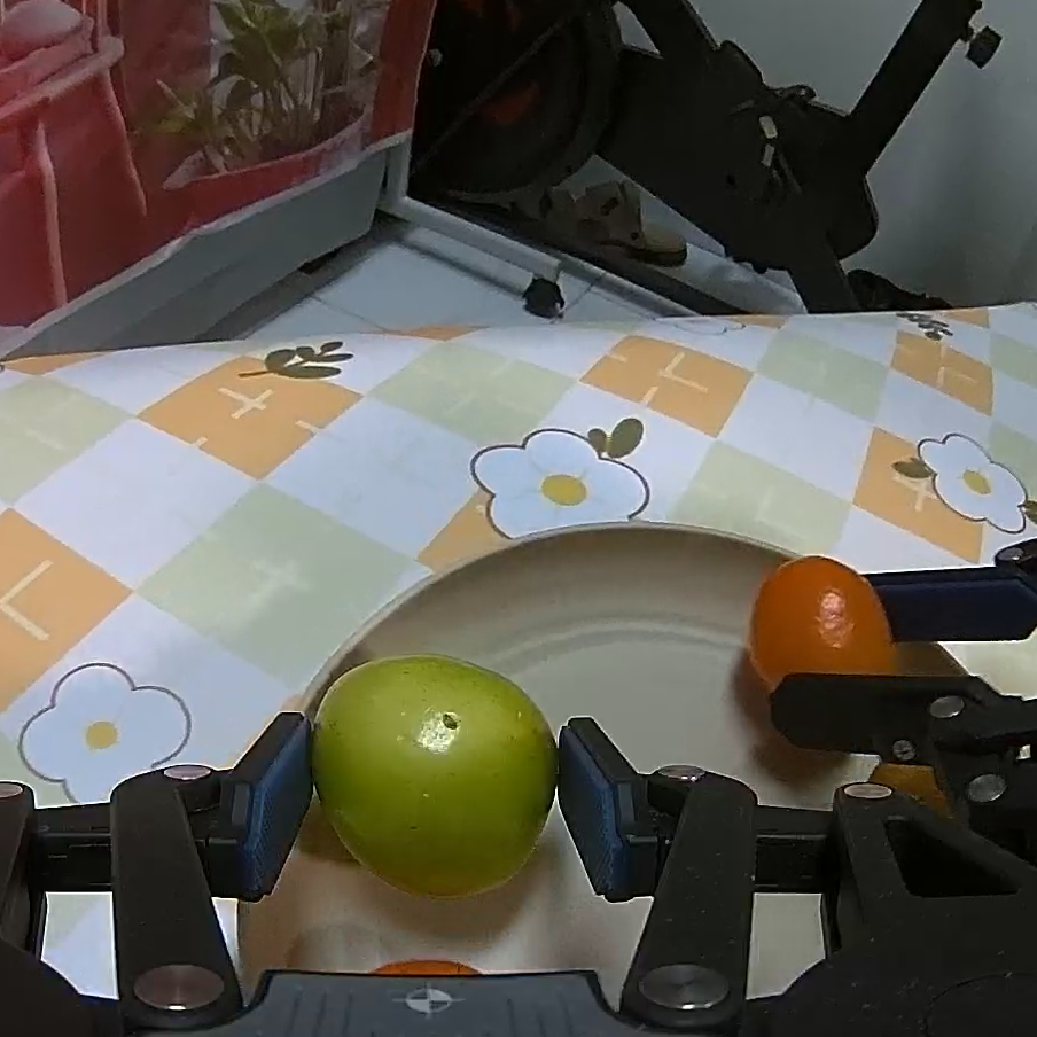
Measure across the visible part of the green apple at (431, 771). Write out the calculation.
Real size ~ 4.3 cm
Endpoints: (418, 896), (444, 656)
Size in the image = sqrt((444 - 418)**2 + (896 - 656)**2) = 241 px
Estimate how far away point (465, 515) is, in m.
0.261
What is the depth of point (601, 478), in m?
0.277
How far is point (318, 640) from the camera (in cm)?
22.4
